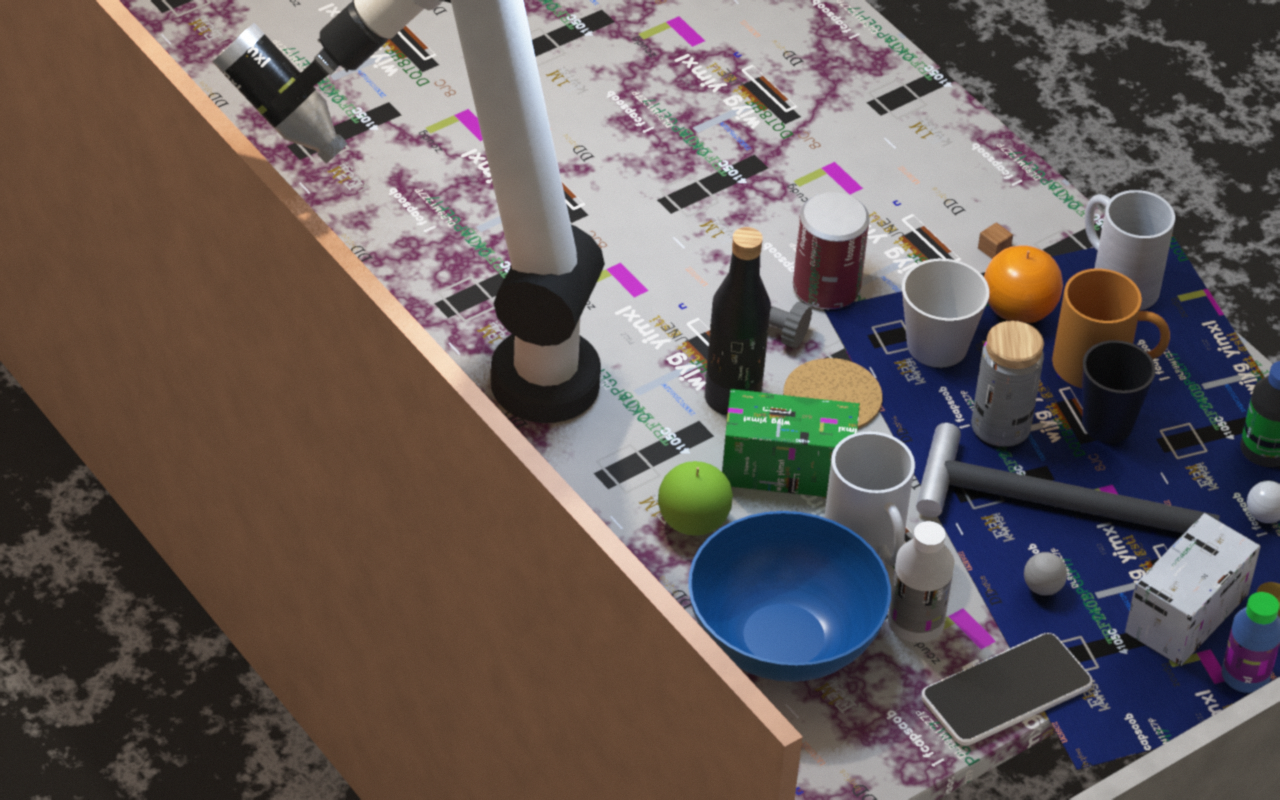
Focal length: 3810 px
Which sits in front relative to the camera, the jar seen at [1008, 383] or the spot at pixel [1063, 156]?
The jar seen at [1008, 383]
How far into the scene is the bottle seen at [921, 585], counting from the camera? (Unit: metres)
3.70 m
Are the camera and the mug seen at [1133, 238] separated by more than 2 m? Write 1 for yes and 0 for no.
1
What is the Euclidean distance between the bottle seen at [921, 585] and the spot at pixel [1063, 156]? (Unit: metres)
1.59 m
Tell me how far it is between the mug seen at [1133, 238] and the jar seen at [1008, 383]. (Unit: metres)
0.26 m
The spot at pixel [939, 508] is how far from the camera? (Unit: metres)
3.87 m
